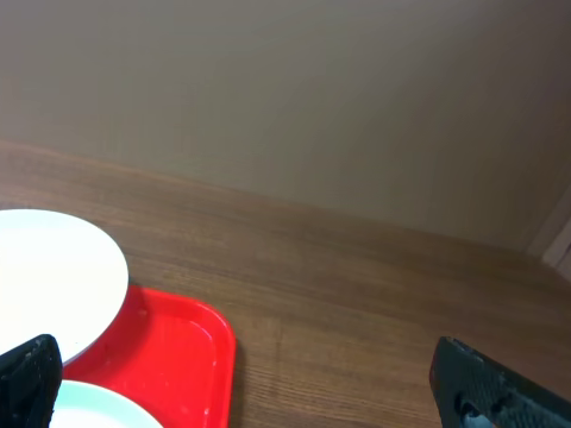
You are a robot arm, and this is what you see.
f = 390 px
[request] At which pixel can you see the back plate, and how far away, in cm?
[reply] [1, 291], 29.2 cm
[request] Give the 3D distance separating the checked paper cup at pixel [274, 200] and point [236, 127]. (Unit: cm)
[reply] Not in the image.
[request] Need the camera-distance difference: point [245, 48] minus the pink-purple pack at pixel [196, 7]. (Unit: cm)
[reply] Not in the image.
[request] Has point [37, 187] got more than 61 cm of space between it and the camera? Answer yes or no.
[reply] No.
